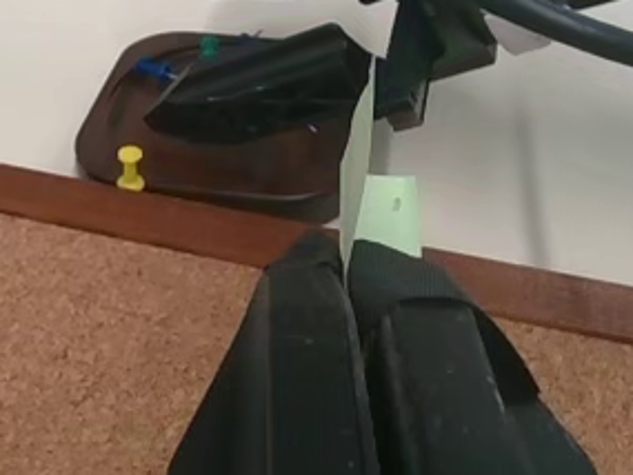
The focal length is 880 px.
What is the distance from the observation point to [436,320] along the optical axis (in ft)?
0.245

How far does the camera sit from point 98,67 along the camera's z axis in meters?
0.334

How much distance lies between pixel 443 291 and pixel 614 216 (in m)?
0.206

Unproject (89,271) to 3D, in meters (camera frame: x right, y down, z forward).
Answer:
(-0.060, 0.009, 0.229)

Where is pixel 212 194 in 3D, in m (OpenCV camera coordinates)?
(-0.030, -0.012, 0.248)

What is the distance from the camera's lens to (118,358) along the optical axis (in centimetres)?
20.8

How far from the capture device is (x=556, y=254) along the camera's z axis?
25.7 cm

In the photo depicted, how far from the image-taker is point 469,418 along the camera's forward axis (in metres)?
0.065

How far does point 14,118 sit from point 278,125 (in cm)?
10.4

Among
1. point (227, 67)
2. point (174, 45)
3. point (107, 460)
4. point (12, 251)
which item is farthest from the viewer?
point (174, 45)

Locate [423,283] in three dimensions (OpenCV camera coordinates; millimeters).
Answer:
(10, 4, 82)

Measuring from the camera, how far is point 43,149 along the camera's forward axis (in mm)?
292

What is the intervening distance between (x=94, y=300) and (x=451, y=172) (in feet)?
0.396

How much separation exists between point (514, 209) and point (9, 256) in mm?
147

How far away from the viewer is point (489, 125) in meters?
0.299

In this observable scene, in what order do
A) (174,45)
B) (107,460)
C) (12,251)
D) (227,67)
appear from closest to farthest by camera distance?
(107,460) < (12,251) < (227,67) < (174,45)

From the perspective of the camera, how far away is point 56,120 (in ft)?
1.000

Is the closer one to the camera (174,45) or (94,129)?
(94,129)

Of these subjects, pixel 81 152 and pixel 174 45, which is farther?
pixel 174 45

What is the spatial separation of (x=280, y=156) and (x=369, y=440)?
0.663 feet

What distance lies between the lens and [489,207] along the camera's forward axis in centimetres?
26.9

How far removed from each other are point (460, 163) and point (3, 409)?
15.9cm

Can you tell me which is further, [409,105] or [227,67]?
[227,67]
